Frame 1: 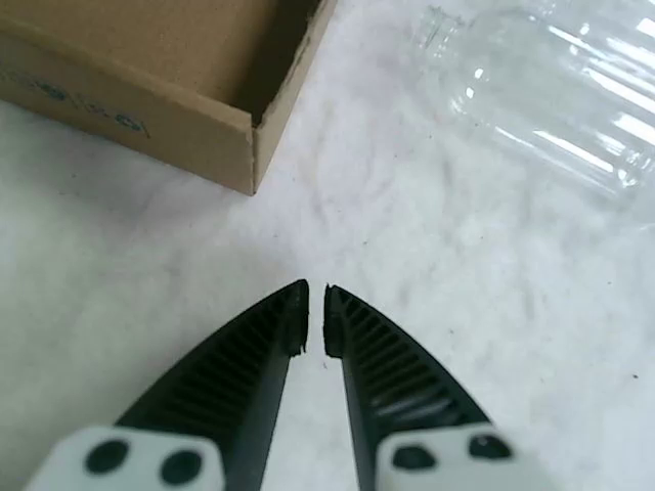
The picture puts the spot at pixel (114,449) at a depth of 0.07 m.
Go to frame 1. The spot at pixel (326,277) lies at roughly 0.18 m from the camera.
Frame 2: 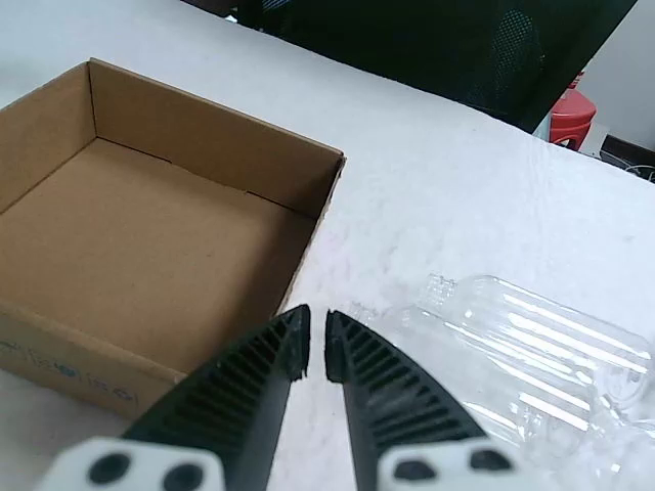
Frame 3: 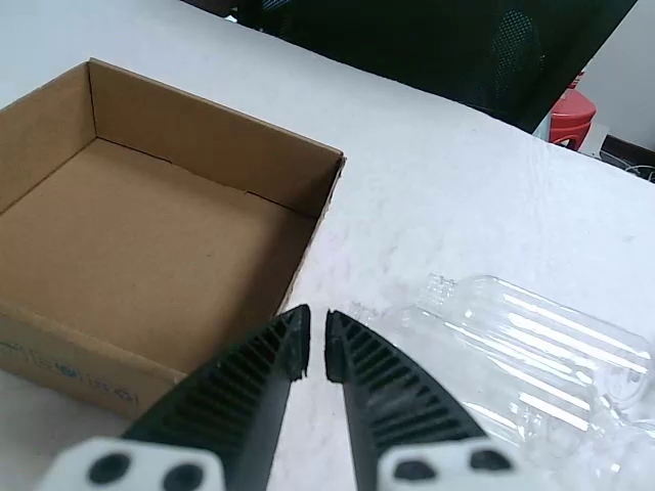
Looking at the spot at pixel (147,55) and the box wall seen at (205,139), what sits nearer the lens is the box wall seen at (205,139).
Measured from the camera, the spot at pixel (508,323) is 0.29 m away.
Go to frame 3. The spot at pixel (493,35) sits 0.57 m from the camera.
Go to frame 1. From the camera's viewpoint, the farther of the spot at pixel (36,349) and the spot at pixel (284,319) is the spot at pixel (36,349).
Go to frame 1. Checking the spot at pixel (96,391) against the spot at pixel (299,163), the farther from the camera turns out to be the spot at pixel (299,163).
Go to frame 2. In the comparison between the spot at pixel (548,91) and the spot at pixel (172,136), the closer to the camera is the spot at pixel (172,136).
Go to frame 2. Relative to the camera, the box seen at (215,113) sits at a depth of 0.27 m.
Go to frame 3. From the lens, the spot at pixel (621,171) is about 0.46 m away.
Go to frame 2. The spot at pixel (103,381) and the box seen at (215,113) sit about 0.16 m from each other.
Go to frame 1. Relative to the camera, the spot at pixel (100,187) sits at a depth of 0.17 m.
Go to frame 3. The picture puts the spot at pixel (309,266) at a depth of 0.28 m.
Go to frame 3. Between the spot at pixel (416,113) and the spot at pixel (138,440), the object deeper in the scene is the spot at pixel (416,113).
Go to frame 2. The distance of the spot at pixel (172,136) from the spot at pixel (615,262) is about 0.34 m.
